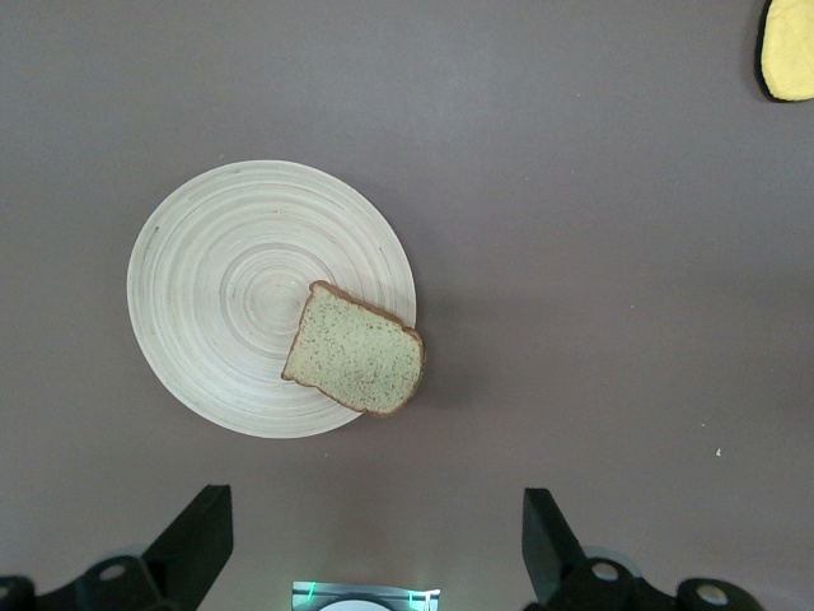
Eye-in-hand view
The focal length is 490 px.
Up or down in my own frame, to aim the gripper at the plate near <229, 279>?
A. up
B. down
A
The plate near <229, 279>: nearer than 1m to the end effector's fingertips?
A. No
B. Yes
B
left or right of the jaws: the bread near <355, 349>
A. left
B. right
A
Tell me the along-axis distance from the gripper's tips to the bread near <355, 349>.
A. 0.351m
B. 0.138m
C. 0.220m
A
